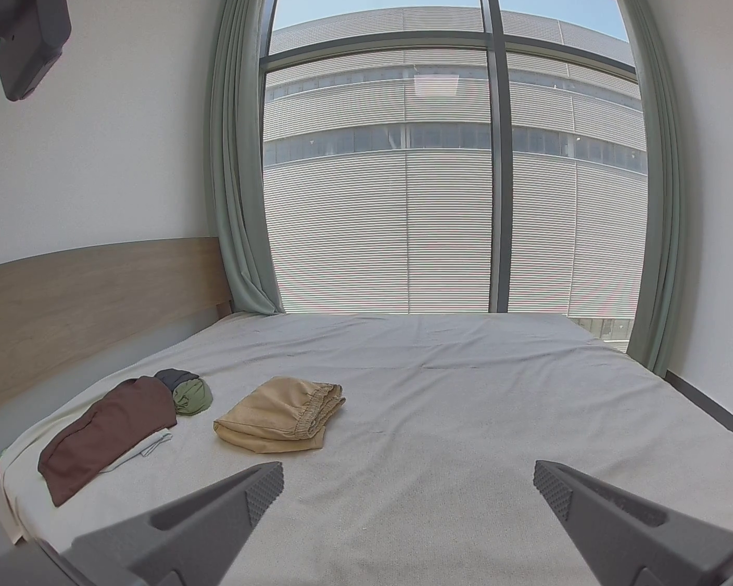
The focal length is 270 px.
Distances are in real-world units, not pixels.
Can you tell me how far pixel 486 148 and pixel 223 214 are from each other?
1512 mm

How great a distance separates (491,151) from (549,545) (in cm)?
167.7

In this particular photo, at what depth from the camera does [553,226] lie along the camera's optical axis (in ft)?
4.11

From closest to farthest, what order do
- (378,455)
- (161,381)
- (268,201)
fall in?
(378,455)
(161,381)
(268,201)

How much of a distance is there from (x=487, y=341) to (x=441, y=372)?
334mm

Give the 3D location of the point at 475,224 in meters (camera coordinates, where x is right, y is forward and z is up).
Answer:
(0.602, 1.442, 0.398)

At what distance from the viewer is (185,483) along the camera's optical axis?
1.223ft

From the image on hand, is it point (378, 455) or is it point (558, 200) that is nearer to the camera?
point (378, 455)

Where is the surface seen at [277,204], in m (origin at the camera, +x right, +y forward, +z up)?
(-0.531, 1.570, 0.528)

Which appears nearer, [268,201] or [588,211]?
[588,211]

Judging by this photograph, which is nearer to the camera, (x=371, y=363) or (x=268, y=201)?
(x=371, y=363)

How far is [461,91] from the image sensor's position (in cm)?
132.1

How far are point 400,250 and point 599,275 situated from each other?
1.18m

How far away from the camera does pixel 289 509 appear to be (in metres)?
0.33

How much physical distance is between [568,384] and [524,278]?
89.4 centimetres

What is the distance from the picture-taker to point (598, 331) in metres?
1.26

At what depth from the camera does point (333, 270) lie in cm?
158.9

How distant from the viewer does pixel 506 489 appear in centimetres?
30.9

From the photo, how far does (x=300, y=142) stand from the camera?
1.51 m

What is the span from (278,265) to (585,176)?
1845 mm

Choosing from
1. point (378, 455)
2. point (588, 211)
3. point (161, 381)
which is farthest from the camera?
point (588, 211)

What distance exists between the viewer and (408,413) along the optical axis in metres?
0.55

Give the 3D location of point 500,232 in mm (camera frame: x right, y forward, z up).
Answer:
(695, 1312, 338)
